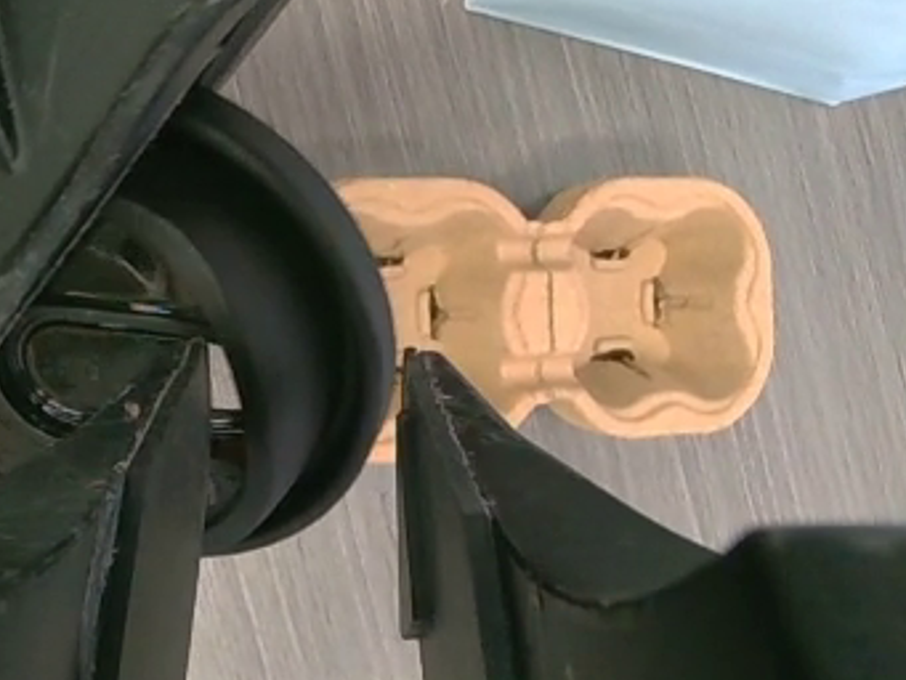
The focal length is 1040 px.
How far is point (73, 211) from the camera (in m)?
0.13
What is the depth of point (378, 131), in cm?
45.9
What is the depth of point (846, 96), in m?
0.51
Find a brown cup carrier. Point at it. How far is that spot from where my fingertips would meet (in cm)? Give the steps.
Where the fingertips would meet: pixel (303, 374), depth ~ 14.9 cm
Brown cup carrier: pixel (617, 309), depth ~ 46.4 cm
Ahead = object depth - fingertip depth = 46.4 - 14.9 = 31.5 cm
Right of the fingertips ~ 13.4 cm
Down from the fingertips ~ 0.9 cm
Total distance = sqrt(ahead**2 + right**2 + down**2) = sqrt(31.5**2 + 13.4**2 + 0.9**2) = 34.2 cm
